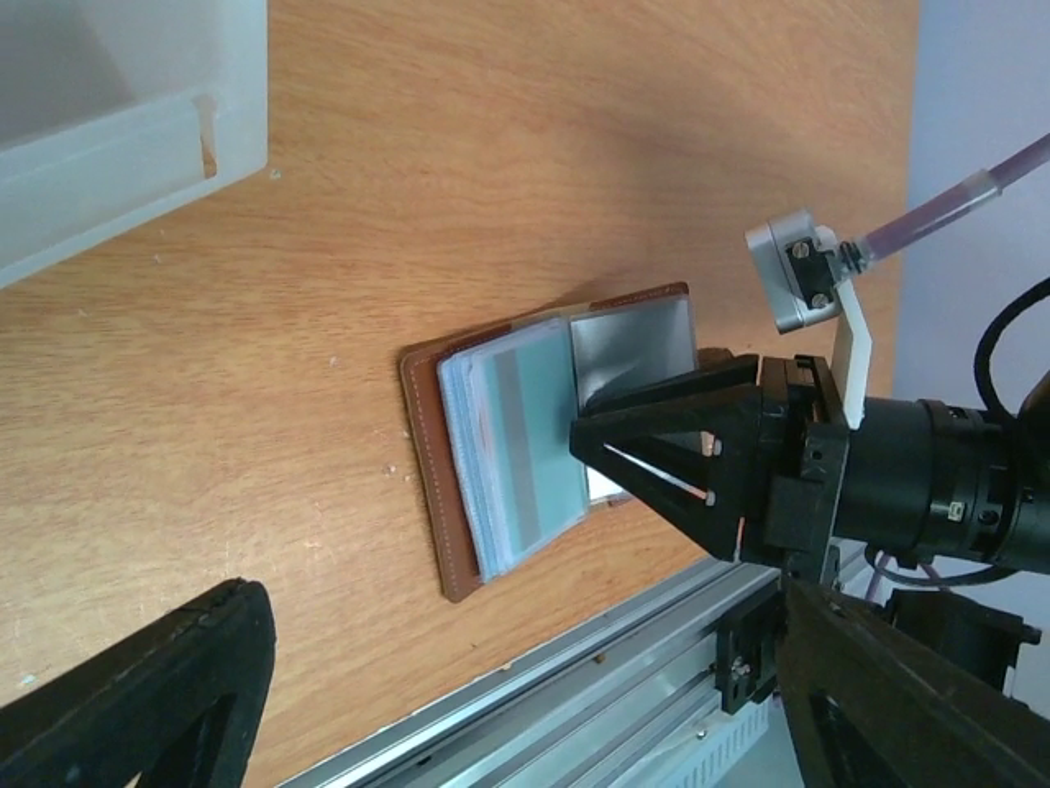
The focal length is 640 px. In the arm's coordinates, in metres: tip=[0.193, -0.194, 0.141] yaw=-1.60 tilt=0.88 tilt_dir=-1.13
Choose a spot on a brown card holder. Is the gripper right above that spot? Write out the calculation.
Brown card holder: pixel (453, 542)
Spot straight below the gripper: (192, 472)
Gap right in the image ≈ 0.092 m
Gap up in the image ≈ -0.040 m
Image right, in the arm's axes = (cos(yaw), sin(yaw)) = (cos(-1.60), sin(-1.60)) = (-0.029, -1.000)
Image up, in the arm's axes = (-sin(yaw), cos(yaw)) = (1.000, -0.029)
Move = gap right × image right + gap up × image up = 0.092 × (-0.029, -1.000) + (-0.040) × (1.000, -0.029) = (-0.043, -0.091) m
New position = tip + move = (0.193, -0.194) + (-0.043, -0.091) = (0.150, -0.285) m
Distance to move = √((-0.043)² + (-0.091)²) = 0.101 m
Lined up (within 0.02 m)? 0.101 ≥ 0.02, so no
